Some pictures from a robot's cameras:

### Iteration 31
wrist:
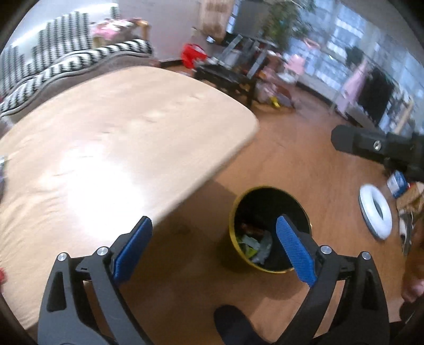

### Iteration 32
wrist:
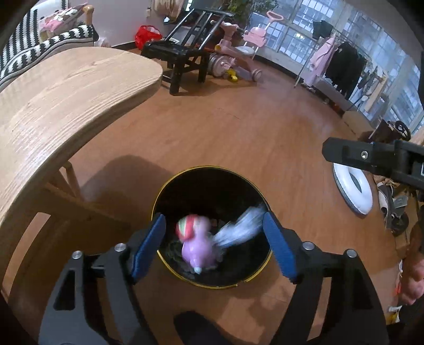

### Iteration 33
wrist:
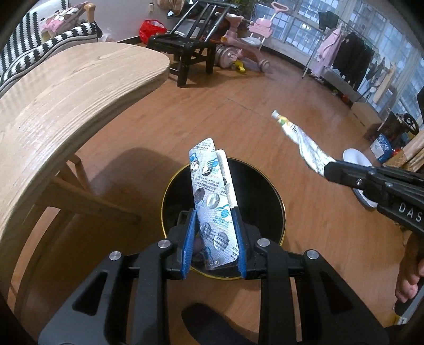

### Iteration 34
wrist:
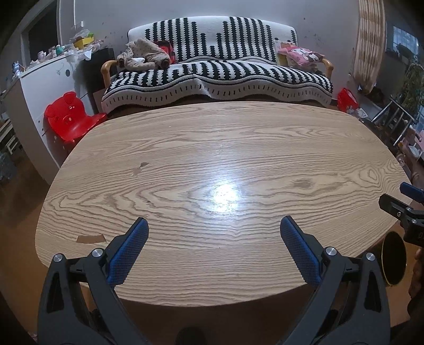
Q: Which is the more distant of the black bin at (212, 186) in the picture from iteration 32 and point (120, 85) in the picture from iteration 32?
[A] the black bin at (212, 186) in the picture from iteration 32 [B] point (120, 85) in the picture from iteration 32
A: [A]
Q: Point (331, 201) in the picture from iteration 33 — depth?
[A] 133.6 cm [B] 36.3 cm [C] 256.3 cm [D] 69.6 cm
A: [D]
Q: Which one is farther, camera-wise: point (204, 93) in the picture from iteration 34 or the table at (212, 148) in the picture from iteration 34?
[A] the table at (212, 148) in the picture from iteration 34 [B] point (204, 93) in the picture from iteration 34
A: [B]
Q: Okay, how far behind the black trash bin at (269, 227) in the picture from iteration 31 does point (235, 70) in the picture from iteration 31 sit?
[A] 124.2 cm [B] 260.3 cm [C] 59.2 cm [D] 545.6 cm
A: [C]
